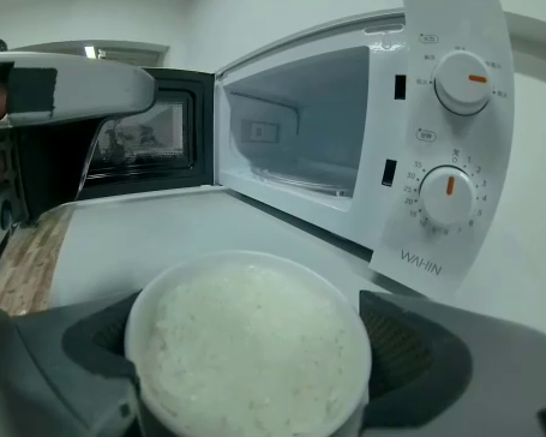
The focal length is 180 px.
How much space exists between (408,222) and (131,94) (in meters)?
0.202

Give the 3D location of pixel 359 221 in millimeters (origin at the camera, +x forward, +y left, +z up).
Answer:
(186, -92, -4)

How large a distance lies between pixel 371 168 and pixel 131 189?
0.382 m

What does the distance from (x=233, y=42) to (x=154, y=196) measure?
4.429ft

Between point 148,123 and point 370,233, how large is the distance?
394mm

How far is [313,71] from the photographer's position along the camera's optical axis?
0.204 metres

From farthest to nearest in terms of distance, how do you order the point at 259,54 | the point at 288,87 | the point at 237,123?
the point at 237,123
the point at 288,87
the point at 259,54

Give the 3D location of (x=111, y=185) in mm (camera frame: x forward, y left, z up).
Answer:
(256, 299, 58)

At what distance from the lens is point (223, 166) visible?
36.6 centimetres

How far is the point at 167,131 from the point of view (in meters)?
0.289

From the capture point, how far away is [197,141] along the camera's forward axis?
0.320 m

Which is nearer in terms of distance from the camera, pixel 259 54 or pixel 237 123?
pixel 259 54

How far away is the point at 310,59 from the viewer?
16.7 cm

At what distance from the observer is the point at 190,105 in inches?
11.19

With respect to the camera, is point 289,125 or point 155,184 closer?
point 155,184

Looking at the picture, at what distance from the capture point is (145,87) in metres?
0.067

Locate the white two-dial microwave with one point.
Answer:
[444, 143]

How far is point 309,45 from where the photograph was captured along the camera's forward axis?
15.5 centimetres
